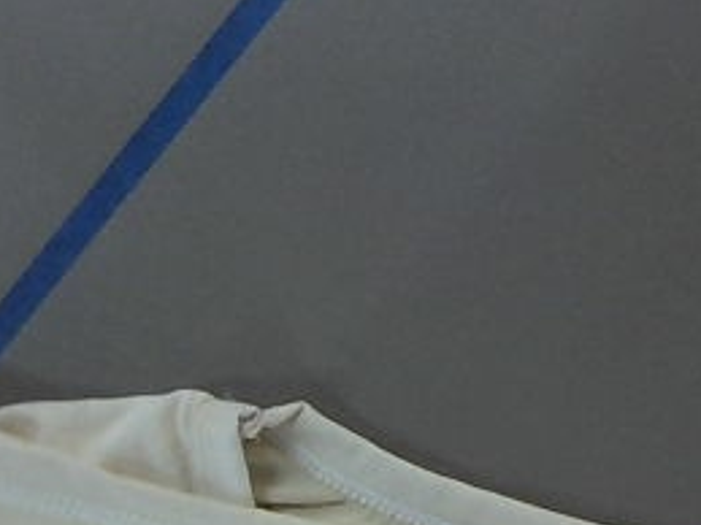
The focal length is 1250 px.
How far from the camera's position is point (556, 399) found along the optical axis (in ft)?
1.065

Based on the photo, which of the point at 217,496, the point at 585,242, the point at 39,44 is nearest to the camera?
the point at 585,242

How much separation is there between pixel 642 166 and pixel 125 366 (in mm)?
156

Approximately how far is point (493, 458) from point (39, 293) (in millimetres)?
140

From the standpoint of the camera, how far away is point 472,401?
332mm

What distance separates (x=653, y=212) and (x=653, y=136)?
0.76 inches

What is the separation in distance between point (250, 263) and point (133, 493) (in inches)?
2.72

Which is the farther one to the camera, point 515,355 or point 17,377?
point 17,377

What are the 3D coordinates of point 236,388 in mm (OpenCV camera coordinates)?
(-31, 35, 352)

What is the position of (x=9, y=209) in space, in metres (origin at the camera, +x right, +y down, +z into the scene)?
(-0.098, -0.016, 0.373)

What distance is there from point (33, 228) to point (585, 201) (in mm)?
160

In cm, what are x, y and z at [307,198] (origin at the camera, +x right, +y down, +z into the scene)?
(-1.2, -1.8, 34.5)

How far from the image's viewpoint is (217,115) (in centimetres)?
35.2

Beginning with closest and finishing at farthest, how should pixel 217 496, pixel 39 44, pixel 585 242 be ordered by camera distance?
pixel 585 242 < pixel 217 496 < pixel 39 44

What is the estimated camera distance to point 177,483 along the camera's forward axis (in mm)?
345

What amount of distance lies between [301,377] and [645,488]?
97 millimetres

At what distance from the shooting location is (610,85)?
12.47 inches

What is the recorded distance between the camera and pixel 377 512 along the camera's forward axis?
334 mm

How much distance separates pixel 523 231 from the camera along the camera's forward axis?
0.326 m

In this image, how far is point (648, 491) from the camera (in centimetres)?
31.8

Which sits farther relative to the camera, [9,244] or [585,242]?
[9,244]

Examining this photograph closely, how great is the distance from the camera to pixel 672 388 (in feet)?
1.034

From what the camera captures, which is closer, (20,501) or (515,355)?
(515,355)
